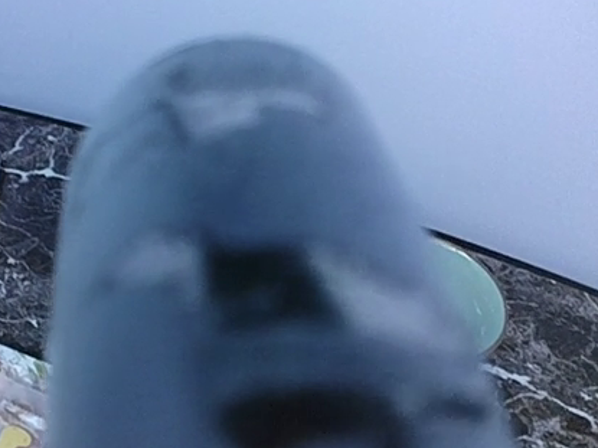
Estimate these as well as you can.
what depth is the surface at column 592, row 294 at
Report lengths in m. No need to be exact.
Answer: 0.50
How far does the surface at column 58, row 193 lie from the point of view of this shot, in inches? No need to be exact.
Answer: 18
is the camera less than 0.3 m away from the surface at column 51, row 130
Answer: No
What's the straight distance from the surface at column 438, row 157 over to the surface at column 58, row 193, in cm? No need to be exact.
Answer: 39
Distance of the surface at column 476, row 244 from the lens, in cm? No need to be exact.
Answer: 54
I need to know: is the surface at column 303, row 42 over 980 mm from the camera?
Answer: No
